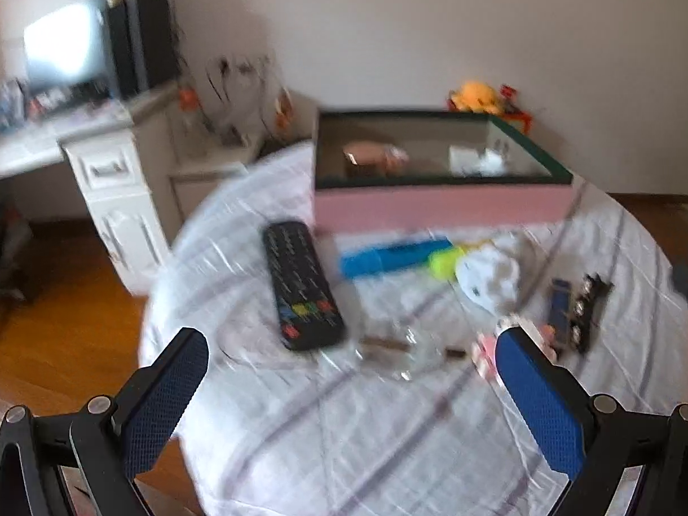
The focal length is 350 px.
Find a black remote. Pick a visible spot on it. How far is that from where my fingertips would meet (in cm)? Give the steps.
Where the fingertips would meet: pixel (347, 320), depth ≈ 13.1 cm
Black remote: pixel (311, 323), depth ≈ 22.9 cm
Ahead = object depth - fingertip depth = 22.9 - 13.1 = 9.8 cm
Right of the fingertips ≈ -2.5 cm
Down from the fingertips ≈ 2.9 cm
Distance = sqrt(ahead^2 + right^2 + down^2) = sqrt(9.8^2 + (-2.5)^2 + 2.9^2) = 10.5 cm
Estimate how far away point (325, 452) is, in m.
0.16
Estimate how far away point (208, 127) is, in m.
1.34
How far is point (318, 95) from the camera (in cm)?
135.3
